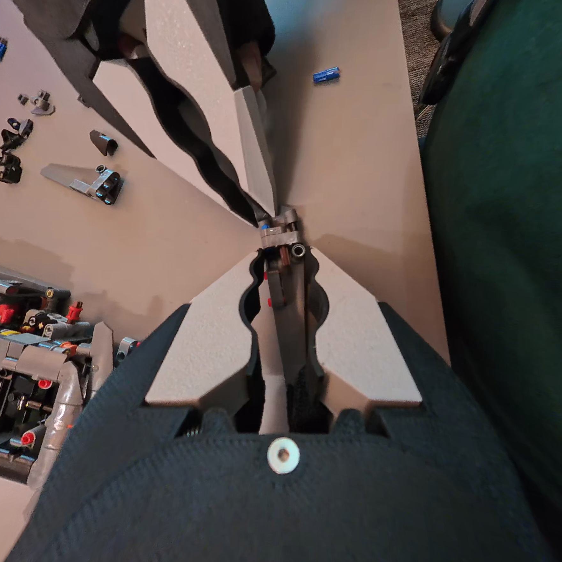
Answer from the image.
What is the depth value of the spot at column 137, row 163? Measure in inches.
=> about 7.7 inches
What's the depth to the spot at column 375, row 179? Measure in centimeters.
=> about 14.7 centimeters
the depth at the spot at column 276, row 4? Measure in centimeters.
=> about 17.6 centimeters
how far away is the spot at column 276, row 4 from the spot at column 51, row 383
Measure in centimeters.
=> about 28.3 centimeters
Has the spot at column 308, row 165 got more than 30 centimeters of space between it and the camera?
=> nope
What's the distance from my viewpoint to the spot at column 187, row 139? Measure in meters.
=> about 0.134 meters
